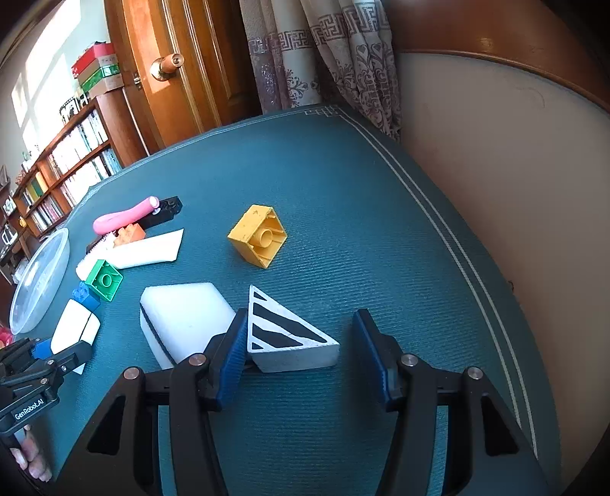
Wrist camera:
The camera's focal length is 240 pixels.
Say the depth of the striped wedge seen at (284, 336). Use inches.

4.1 inches

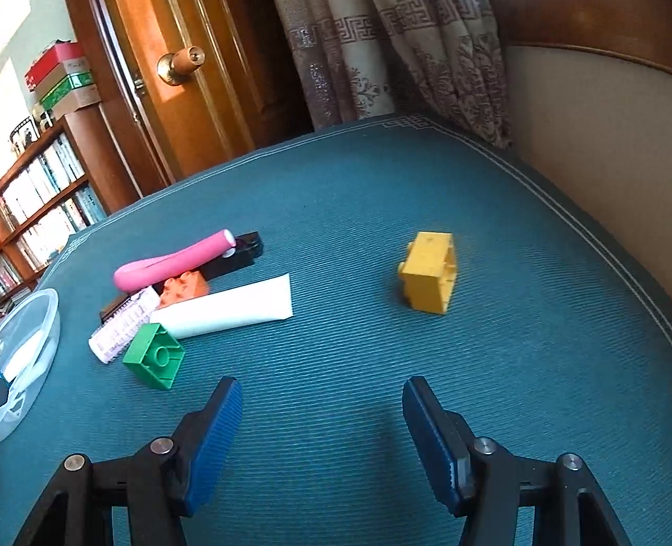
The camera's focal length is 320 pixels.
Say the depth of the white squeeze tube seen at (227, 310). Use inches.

7.5 inches

